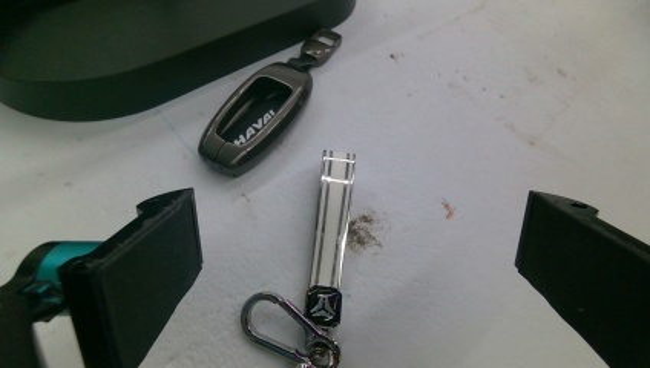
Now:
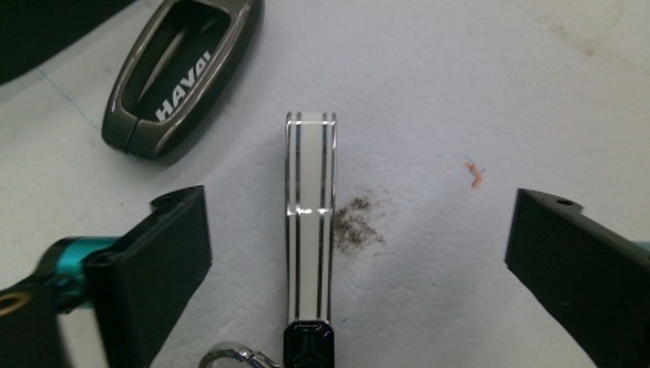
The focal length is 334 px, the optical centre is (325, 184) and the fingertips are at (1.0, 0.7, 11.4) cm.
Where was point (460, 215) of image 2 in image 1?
[437, 235]
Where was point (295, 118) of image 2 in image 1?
[328, 155]
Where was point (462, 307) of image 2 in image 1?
[435, 297]
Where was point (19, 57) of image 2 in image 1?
[149, 99]
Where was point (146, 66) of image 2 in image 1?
[231, 113]
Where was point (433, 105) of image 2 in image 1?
[421, 162]
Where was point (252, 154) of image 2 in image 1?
[293, 177]
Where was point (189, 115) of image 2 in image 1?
[258, 144]
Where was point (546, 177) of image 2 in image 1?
[500, 218]
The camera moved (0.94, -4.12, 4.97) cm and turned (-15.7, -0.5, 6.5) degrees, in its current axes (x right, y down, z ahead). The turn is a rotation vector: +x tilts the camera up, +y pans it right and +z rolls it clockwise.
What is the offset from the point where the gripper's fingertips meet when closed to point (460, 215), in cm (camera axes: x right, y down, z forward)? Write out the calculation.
Match in image 1: (437, 235)
Lens distortion: small
With the camera's turn undone = (437, 235) rotated by (15.7, 0.5, -6.5) degrees = (440, 130)
Disparity in y = 130 - 215 = -85 px
Pixels from centre = 130 - 184 = -54 px
Depth = (focal length × move down - pixels from centre × move ahead) / disparity = (334 × (-4.12) - (-54) × 4.97) / (-85) = (-1376.08 - (-268.38)) / (-85) = -1107.7 / (-85) = 13.0 cm
Right of the camera = (x - centre x) × depth / focal length = (460 - 325) × 13.0 / 334 = 5.3 cm
Down from the camera = (y - centre y) × depth / focal length = (215 - 184) × 13.0 / 334 = 1.2 cm
Offset = (right, down, depth) - fingertips = (5.3, 1.2, 13.0) - (1.0, 0.7, 11.4) = (4.3, 0.5, 1.6) cm
Is that point where the fingertips would close? no
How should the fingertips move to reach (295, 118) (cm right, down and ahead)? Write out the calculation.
Match in image 1: (328, 155)
Lens distortion: small
With the camera's turn undone = (328, 155) rotated by (15.7, 0.5, -6.5) degrees = (322, 58)
Disparity in y = 58 - 118 = -60 px
Pixels from centre = 58 - 184 = -126 px
Depth = (focal length × move down - pixels from centre × move ahead) / disparity = (334 × (-4.12) - (-126) × 4.97) / (-60) = (-1376.08 - (-626.22)) / (-60) = -749.86 / (-60) = 12.5 cm
Right of the camera = (x - centre x) × depth / focal length = (295 - 325) × 12.5 / 334 = -1.1 cm
Down from the camera = (y - centre y) × depth / focal length = (118 - 184) × 12.5 / 334 = -2.5 cm
Offset = (right, down, depth) - fingertips = (-1.1, -2.5, 12.5) - (1.0, 0.7, 11.4) = (-2.1, -3.2, 1.1) cm
Is that point where the fingertips would close? no
